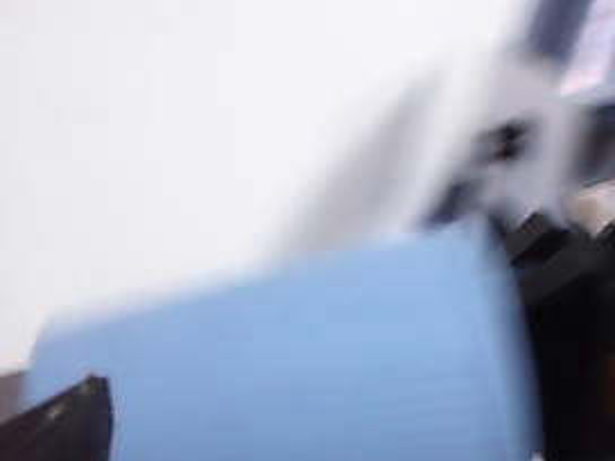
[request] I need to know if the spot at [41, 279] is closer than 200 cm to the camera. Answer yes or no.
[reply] yes
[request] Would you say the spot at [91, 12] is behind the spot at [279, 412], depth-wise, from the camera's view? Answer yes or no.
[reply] yes
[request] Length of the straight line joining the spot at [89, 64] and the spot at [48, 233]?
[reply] Roughly 17 cm.
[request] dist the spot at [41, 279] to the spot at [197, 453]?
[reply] Looks like 84 cm.
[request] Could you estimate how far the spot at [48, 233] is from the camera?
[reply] The spot at [48, 233] sits about 102 cm away.
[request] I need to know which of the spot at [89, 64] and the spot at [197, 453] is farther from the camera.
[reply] I think the spot at [89, 64].
